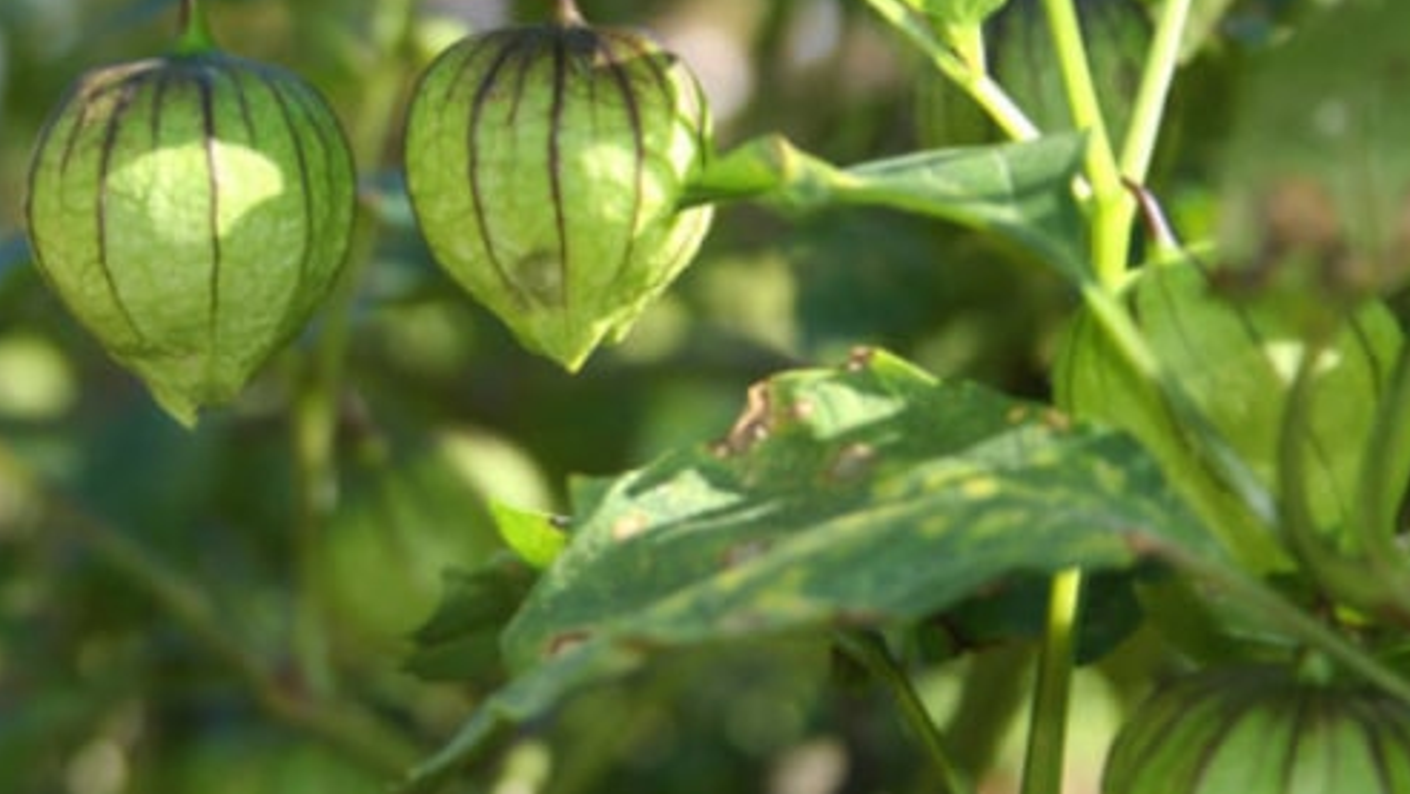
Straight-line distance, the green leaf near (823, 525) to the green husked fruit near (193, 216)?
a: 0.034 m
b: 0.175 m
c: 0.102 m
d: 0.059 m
c
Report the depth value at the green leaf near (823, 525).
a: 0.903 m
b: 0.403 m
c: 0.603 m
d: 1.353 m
b
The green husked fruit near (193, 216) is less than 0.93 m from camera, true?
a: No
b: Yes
b
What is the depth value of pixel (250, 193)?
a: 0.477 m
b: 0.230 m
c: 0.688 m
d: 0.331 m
a
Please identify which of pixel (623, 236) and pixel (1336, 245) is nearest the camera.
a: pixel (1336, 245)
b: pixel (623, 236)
a
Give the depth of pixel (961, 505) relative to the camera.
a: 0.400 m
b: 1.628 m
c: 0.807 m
a
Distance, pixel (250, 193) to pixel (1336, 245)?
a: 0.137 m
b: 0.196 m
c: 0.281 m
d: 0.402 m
a
